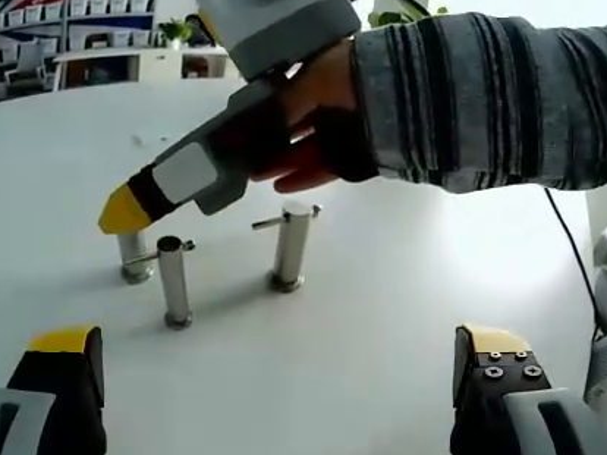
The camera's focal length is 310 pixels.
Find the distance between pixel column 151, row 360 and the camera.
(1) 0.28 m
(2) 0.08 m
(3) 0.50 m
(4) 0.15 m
4
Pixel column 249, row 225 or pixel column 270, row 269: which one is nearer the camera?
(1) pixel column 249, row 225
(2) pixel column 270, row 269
2
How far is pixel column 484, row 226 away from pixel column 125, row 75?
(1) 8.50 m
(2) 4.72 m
2
